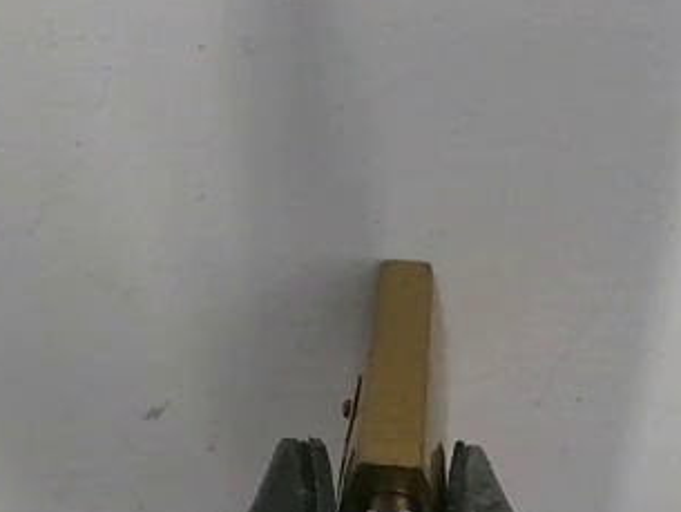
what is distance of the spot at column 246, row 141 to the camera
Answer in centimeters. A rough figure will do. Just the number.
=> 14
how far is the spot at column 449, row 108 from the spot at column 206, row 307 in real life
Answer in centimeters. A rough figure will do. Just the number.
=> 6
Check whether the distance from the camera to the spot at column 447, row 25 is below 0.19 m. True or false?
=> True.
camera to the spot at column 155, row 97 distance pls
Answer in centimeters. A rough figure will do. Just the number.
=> 14
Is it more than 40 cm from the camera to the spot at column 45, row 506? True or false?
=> False.
